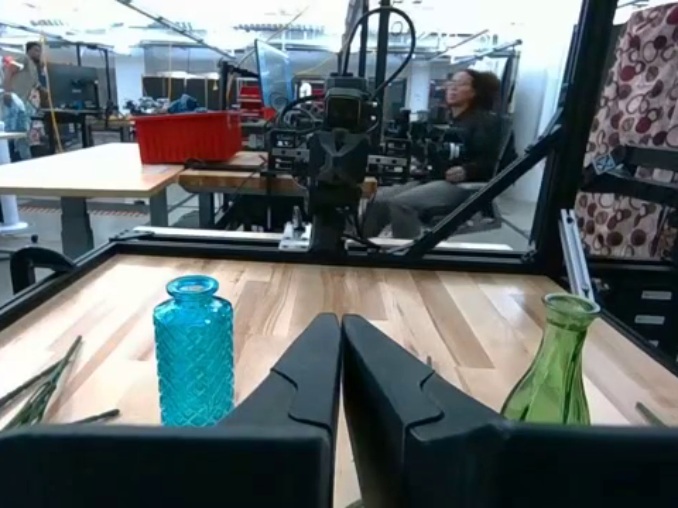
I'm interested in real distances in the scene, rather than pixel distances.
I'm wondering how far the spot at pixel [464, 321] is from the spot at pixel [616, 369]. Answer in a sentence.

The spot at pixel [616, 369] and the spot at pixel [464, 321] are 16.5 centimeters apart.

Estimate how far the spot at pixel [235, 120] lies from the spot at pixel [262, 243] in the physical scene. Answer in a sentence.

A straight line from the spot at pixel [262, 243] to the spot at pixel [235, 120] would be 149.9 centimeters long.

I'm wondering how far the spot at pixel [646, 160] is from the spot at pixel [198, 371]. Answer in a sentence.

The spot at pixel [198, 371] and the spot at pixel [646, 160] are 77.8 centimeters apart.

